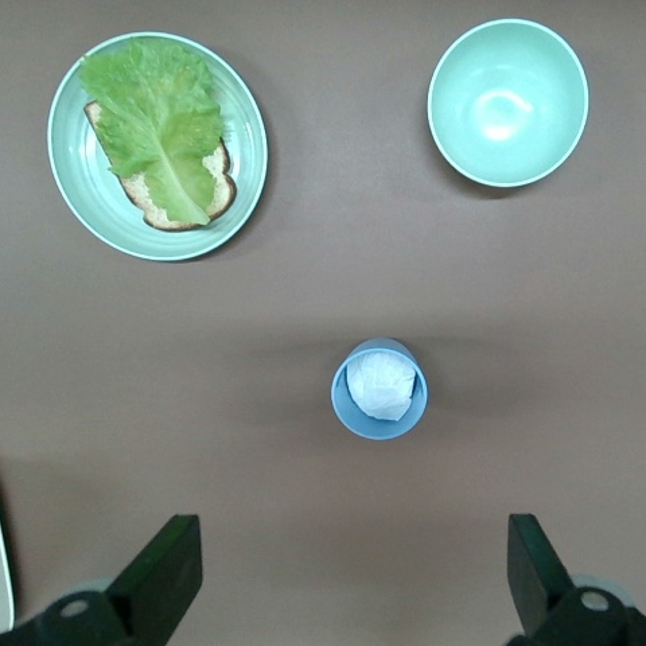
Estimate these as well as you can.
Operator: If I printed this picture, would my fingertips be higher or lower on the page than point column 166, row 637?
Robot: higher
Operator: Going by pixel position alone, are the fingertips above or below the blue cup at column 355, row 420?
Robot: below
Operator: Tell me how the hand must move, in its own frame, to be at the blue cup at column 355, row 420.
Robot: 2.0 cm left, then 4.7 cm down, then 30.4 cm forward
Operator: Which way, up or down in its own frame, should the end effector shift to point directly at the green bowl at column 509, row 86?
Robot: up
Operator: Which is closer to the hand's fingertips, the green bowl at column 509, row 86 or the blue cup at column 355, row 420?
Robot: blue cup
